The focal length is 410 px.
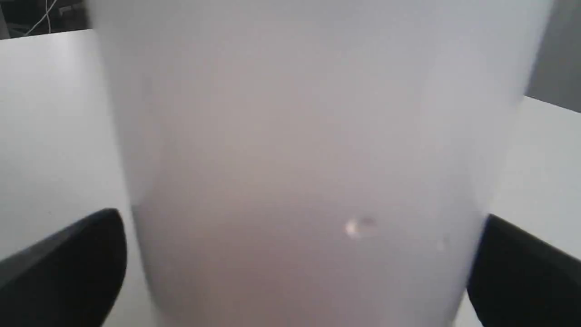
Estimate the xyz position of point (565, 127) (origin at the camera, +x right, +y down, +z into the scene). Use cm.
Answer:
(21.3, -1.0, 32.6)

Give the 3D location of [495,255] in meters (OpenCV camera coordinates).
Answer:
(0.048, 0.027, 0.099)

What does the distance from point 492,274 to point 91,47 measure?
1.699ft

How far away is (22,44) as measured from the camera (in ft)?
1.658

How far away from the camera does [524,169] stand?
27.0 centimetres

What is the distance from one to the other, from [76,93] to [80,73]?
0.057 m

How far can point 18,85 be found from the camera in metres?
0.386

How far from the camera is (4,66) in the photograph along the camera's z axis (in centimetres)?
42.9

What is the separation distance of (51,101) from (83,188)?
153 millimetres

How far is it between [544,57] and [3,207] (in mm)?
1099

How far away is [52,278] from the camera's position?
0.080 metres

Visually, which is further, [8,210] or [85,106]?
[85,106]

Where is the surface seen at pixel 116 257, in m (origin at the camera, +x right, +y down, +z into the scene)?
(-0.044, 0.029, 0.102)

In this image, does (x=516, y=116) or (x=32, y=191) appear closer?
(x=32, y=191)

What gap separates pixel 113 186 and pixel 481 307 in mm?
209

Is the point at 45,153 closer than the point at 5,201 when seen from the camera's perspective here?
No

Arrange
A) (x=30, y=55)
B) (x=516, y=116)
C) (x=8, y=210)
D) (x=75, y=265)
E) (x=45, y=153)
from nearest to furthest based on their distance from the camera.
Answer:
(x=75, y=265) → (x=8, y=210) → (x=45, y=153) → (x=516, y=116) → (x=30, y=55)

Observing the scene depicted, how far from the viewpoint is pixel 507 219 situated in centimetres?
22.4

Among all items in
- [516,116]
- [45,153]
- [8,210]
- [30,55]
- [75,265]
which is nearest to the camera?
[75,265]

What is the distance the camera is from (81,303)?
0.290 feet

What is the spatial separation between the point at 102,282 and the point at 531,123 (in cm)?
33.5

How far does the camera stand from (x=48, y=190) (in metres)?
0.240

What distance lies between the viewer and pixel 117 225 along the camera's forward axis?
0.104 metres
